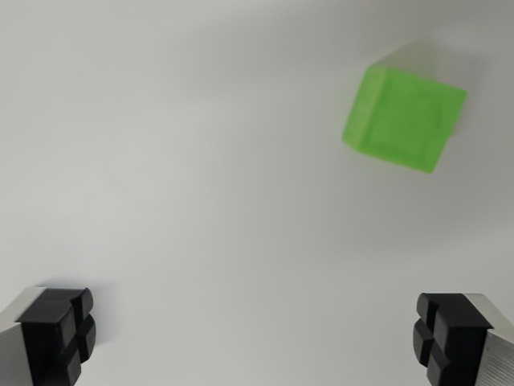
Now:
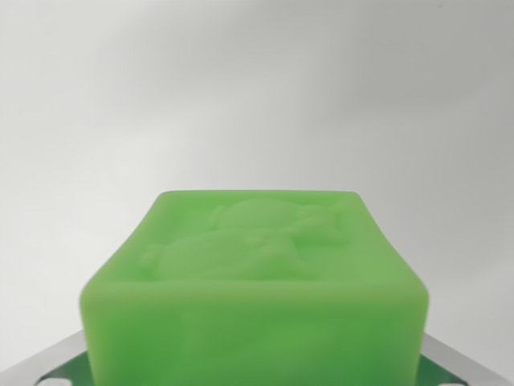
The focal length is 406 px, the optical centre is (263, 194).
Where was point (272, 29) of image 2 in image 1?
[357, 46]
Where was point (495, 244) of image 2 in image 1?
[470, 235]
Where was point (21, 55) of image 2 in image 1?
[179, 19]
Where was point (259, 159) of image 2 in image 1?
[323, 134]
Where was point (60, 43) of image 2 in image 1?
[209, 19]
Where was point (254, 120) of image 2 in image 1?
[327, 105]
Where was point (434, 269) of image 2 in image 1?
[423, 244]
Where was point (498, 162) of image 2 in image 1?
[485, 175]
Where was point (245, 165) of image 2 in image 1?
[311, 136]
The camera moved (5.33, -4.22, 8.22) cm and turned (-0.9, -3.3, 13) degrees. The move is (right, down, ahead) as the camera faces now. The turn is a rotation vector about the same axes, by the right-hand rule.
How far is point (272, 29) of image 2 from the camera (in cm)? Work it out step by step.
Same point in image 1: (357, 46)
Lens distortion: small
Corrected for the turn = (357, 46) rotated by (0.9, 3.3, -13) degrees = (345, 16)
Disparity in x = 345 - 272 = 73 px
Pixels from centre = 345 - 263 = 82 px
Depth = (focal length * move right - pixels from centre * move ahead) / disparity = (406 * 5.33 - 82 * 8.22) / 73 = (2163.98 - 674.04) / 73 = 1489.94 / 73 = 20.4 cm
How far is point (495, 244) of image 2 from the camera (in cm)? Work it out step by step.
Same point in image 1: (470, 235)
Lens distortion: small
Corrected for the turn = (470, 235) rotated by (0.9, 3.3, -13) degrees = (503, 178)
Disparity in y = 178 - 244 = -66 px
Pixels from centre = 178 - 194 = -16 px
Depth = (focal length * move down - pixels from centre * move ahead) / disparity = (406 * (-4.22) - (-16) * 8.22) / (-66) = (-1713.32 - (-131.52)) / (-66) = -1581.8 / (-66) = 24.0 cm
